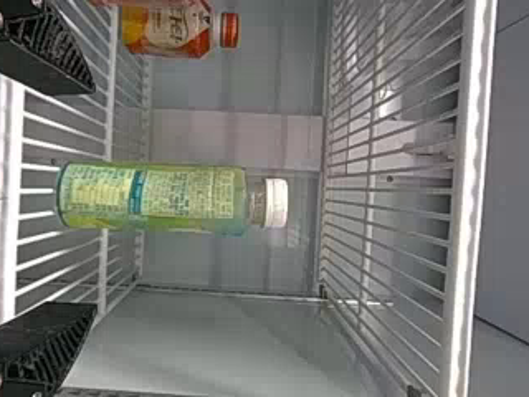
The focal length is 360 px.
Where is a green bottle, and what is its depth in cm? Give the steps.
Location: (202, 199)
Endpoints: (56, 193), (286, 203)
Span in the image = sqrt((286 - 56)^2 + (203 - 193)^2) = 230 px
Physical span ≈ 17.6 cm
Depth = focal length * physical span / span in the image = 360 * 17.6 / 230 = 27.5 cm
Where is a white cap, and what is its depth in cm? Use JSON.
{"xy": [276, 186], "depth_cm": 28.4}
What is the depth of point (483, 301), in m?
0.471
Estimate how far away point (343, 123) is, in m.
0.517
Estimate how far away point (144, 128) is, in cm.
54.9
